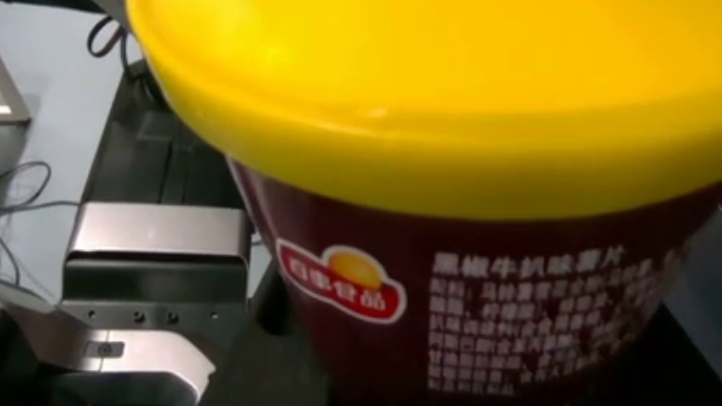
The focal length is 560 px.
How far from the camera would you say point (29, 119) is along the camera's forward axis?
153.6 cm

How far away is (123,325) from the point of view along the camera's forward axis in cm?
39.0

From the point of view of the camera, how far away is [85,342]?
1.206 ft

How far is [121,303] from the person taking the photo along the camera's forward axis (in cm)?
40.6

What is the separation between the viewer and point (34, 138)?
1500mm

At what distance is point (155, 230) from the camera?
41.2 centimetres

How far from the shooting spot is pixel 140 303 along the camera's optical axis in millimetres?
407

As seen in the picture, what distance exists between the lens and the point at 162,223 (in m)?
0.414

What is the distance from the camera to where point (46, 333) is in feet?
1.144

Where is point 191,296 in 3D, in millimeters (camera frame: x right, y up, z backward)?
(-122, -67, -410)
